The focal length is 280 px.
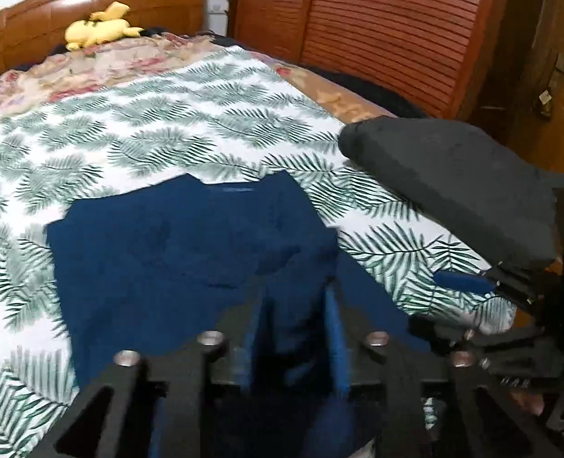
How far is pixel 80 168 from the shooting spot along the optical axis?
39.2cm

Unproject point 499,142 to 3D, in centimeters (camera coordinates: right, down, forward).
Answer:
(88.3, -34.4, 85.3)

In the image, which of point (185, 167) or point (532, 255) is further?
point (185, 167)

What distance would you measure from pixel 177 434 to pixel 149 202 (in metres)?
0.330

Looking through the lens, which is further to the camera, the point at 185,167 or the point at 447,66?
the point at 447,66

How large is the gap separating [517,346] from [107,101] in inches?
35.57

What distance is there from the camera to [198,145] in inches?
18.52

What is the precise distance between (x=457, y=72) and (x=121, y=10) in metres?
1.622

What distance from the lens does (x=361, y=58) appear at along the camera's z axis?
0.727 m

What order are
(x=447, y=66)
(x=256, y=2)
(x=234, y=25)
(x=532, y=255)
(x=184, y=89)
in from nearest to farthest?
(x=532, y=255), (x=447, y=66), (x=184, y=89), (x=256, y=2), (x=234, y=25)

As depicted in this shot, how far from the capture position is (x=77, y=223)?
287 millimetres

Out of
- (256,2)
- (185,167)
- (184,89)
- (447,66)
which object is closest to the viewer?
(185,167)

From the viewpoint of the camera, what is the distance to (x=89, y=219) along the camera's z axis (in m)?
0.295

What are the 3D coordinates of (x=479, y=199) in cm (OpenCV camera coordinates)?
(28.3, -4.0, 33.2)

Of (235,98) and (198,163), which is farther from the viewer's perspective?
(235,98)

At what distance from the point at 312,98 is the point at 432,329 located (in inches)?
23.26

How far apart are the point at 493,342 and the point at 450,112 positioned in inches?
24.55

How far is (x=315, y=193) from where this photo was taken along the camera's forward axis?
1.331 ft

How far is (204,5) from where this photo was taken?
135.7cm

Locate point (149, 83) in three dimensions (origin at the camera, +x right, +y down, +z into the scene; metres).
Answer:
(-0.405, -0.433, 0.700)

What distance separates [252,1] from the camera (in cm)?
107.8

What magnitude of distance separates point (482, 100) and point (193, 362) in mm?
863

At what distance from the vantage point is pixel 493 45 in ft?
1.425
